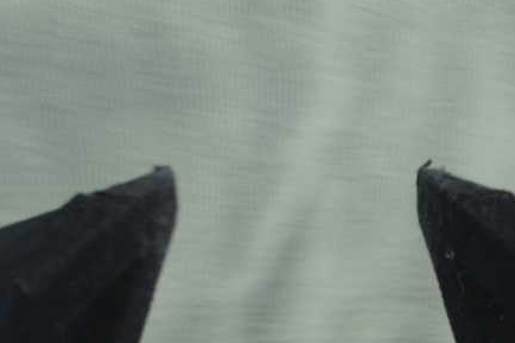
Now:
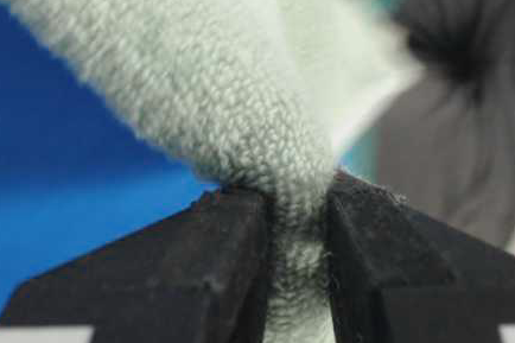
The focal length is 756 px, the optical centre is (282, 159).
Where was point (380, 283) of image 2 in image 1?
on the gripper
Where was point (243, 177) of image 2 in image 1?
moved
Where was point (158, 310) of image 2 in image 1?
on the gripper
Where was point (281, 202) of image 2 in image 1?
moved
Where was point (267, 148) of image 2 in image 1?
out of view
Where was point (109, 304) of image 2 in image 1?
on the gripper
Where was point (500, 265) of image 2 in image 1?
on the gripper
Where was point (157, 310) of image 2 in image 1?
on the gripper
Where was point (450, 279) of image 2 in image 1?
on the gripper
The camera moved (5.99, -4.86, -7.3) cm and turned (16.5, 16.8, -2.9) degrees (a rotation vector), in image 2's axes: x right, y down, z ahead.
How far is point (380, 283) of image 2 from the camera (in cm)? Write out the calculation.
Same point in image 1: it moves with the camera, so can't triangulate
Depth by eye ≈ 9.5 cm
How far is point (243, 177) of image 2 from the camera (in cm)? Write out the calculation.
Same point in image 1: it moved, so can't triangulate
Depth by eye ≈ 13.1 cm
